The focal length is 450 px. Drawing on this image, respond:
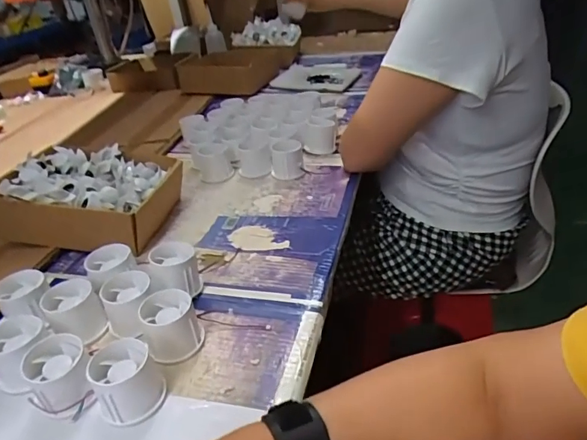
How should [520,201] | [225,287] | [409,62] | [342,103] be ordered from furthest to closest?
[342,103] → [520,201] → [409,62] → [225,287]

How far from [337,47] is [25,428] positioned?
154.4 cm

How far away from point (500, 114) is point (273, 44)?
2.759 ft

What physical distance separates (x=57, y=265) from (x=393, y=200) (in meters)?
0.561

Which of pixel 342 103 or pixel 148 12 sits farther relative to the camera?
pixel 148 12

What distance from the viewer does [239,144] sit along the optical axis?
75.5 centimetres

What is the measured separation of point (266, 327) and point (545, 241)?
24.63 inches

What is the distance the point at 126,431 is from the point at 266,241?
0.936ft

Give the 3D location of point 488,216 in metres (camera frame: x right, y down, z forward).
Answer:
(0.329, -0.007, 0.759)

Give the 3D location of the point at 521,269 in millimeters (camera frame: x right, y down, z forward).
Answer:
(446, 97, 878)

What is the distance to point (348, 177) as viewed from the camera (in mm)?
730

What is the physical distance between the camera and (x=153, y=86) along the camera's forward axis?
1263 millimetres

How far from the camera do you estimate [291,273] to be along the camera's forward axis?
537 millimetres

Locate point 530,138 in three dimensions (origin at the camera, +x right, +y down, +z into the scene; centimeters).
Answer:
(36.3, -12.5, 68.8)

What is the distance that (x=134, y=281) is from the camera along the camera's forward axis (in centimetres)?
48.1

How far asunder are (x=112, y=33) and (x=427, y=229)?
1.227 metres

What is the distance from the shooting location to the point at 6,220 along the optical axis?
1.917 ft

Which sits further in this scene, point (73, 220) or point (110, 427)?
point (73, 220)

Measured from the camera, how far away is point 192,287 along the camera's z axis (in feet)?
1.658

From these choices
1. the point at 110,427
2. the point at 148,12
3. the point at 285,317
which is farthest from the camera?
the point at 148,12

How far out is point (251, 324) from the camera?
18.67 inches

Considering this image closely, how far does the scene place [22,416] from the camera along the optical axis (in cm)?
39.7

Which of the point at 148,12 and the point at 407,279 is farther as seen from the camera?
the point at 148,12
